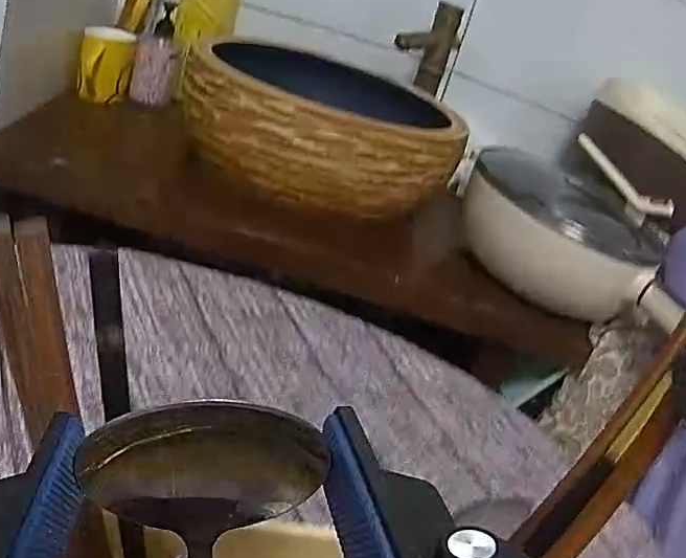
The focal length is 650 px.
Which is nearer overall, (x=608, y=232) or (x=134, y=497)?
(x=134, y=497)

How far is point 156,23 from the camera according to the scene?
892 millimetres

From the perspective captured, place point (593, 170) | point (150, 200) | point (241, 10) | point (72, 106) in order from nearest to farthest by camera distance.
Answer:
point (150, 200) → point (72, 106) → point (593, 170) → point (241, 10)

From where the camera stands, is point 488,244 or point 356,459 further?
point 488,244

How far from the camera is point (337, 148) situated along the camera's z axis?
0.679m

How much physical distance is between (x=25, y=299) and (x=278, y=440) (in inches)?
2.39

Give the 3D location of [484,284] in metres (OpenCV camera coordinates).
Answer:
(0.177, 0.007, 0.783)

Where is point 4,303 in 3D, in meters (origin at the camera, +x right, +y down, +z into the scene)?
(-0.069, 0.005, 0.118)

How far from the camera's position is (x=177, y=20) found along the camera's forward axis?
94.5 cm

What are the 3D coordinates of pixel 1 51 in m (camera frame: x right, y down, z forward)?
(-0.399, -0.276, 0.654)

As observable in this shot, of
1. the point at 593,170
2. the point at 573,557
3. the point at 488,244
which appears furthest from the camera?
the point at 593,170

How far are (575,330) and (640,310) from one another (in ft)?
0.290

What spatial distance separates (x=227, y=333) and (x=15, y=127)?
0.458 m

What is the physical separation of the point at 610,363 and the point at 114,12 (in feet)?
3.098

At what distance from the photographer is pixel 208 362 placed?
1.556 ft

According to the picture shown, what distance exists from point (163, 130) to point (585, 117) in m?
0.742

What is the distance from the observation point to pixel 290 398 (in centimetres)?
47.4

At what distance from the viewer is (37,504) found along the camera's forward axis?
0.081m

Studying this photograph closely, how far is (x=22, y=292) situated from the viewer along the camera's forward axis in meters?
0.119

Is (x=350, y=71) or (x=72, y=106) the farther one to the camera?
(x=350, y=71)

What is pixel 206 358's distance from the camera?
478 mm

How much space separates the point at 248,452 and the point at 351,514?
0.069 feet

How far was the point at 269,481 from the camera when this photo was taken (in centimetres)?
10.6
